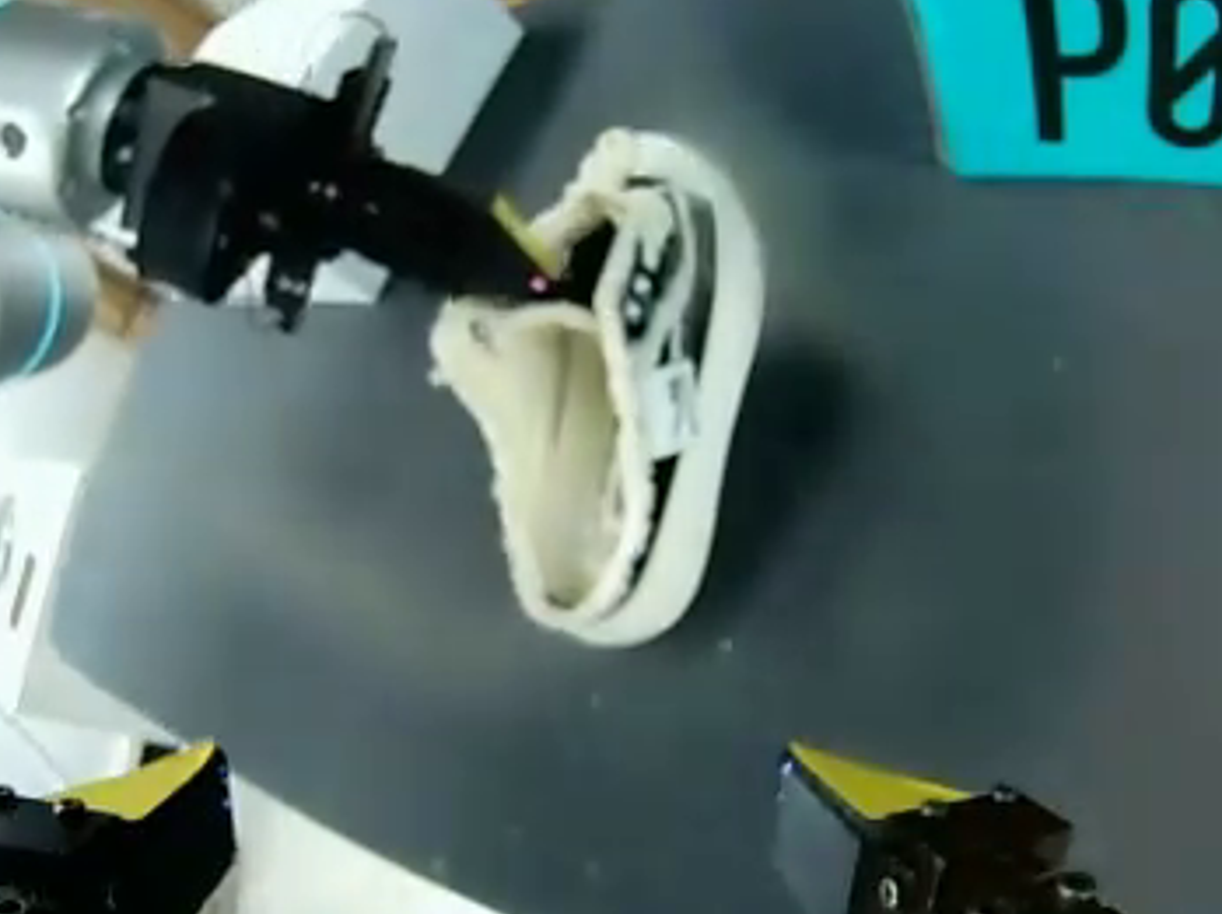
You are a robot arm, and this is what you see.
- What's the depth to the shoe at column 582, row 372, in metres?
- 0.323 metres
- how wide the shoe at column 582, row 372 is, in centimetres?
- 13.7 centimetres
